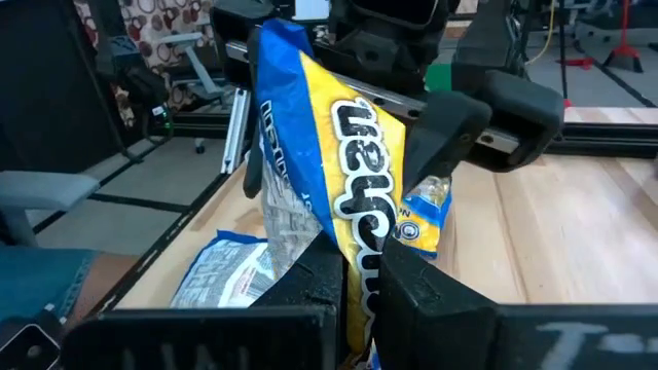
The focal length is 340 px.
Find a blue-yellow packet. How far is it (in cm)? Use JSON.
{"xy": [334, 138], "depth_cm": 9.0}
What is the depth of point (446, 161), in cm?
17.5
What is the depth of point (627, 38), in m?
3.597
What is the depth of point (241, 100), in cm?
53.5
